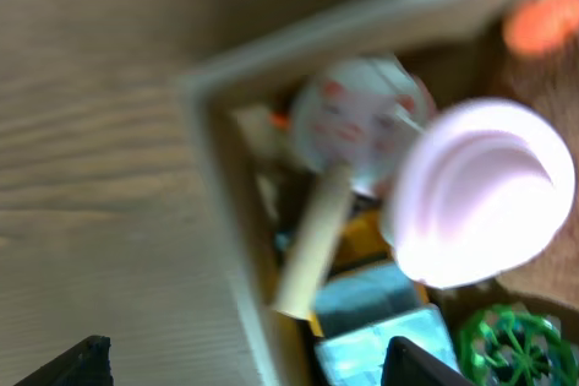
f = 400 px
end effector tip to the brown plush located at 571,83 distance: 14 centimeters
